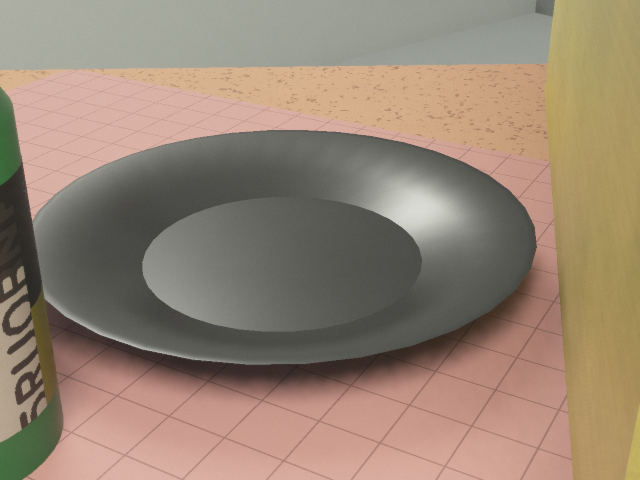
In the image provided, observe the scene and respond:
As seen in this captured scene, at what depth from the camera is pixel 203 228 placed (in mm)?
364

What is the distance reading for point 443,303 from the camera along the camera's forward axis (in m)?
0.297

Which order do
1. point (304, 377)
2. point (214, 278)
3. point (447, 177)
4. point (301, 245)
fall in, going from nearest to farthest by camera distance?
point (304, 377), point (214, 278), point (301, 245), point (447, 177)

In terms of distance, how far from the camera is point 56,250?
1.059 feet

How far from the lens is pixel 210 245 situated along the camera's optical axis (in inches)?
13.83

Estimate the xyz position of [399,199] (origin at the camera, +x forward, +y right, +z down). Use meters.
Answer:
(0.377, 0.032, -0.016)

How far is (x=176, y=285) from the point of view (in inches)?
12.79

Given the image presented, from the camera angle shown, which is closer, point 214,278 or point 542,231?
point 214,278

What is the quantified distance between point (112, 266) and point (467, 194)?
5.47 inches

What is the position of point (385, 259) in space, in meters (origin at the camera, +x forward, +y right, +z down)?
(0.341, 0.024, 0.007)

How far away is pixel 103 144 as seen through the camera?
45.3cm

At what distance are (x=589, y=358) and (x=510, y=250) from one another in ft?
0.303

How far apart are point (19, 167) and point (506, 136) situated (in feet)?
0.960

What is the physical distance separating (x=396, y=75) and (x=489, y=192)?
0.206 m

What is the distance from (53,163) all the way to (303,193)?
0.410ft

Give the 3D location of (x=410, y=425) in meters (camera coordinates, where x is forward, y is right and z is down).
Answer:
(0.263, 0.026, 0.053)

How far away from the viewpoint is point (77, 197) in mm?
359

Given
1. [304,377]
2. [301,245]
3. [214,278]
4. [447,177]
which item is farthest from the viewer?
[447,177]

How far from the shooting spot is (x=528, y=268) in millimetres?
305

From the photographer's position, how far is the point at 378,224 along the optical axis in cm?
36.7

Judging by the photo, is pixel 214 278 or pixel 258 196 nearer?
pixel 214 278

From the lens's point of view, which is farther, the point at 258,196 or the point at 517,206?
the point at 258,196

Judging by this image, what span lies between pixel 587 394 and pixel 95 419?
0.446 ft
